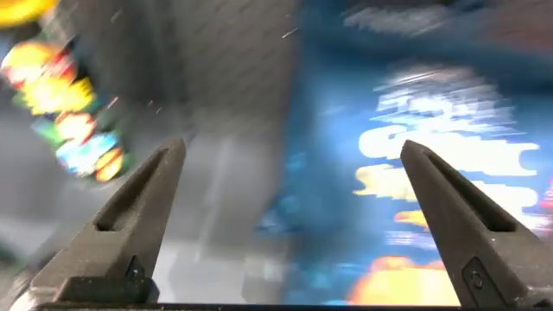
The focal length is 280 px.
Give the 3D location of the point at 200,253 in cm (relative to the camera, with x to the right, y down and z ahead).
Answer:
(-8.1, 10.7, 30.8)

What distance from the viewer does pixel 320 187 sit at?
20.9 centimetres

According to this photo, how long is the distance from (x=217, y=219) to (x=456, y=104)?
26.9cm

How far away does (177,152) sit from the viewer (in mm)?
108

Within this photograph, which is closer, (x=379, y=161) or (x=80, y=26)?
(x=379, y=161)

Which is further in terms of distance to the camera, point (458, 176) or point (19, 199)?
point (19, 199)

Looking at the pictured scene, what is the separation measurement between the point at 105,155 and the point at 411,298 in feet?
1.10

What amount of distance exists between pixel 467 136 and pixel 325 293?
144 mm

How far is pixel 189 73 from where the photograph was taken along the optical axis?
0.35 metres

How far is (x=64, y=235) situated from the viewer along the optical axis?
1.082 feet

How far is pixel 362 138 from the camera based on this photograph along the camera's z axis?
19.3cm

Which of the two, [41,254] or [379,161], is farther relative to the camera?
[41,254]

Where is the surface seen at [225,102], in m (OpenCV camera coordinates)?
(-0.066, -0.072, 0.379)

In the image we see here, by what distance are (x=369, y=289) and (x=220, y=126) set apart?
0.30 m

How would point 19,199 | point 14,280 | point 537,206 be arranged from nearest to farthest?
1. point 537,206
2. point 14,280
3. point 19,199

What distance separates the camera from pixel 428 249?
0.590 feet

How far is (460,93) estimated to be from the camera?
7.73 inches

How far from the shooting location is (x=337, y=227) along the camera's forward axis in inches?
7.53

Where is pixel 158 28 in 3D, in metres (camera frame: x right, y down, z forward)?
(-0.132, -0.145, 0.317)

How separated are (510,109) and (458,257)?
0.543 feet

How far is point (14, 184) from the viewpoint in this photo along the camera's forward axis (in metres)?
0.38

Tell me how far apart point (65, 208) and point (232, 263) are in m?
0.23

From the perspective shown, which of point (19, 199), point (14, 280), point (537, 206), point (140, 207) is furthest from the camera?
point (19, 199)
